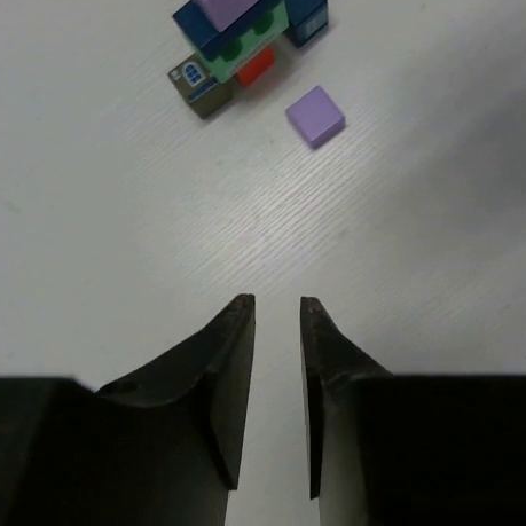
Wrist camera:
Taking the dark blue block @ x=190, y=18 as reference, the green block @ x=272, y=24 appears on the right side in the photo.
To reach the dark blue block @ x=190, y=18, the plain purple cube @ x=315, y=116 would have to move horizontally in the image, toward the left.
Toward the dark blue block @ x=190, y=18, the plain purple cube @ x=315, y=116 must move in the image in this vertical direction: up.
The sideways direction that takes the gripper away from the brown cube @ x=205, y=95 is right.
Sliding the green block @ x=272, y=24 over to the plain purple cube @ x=315, y=116 would move it in the image in this vertical direction: down.
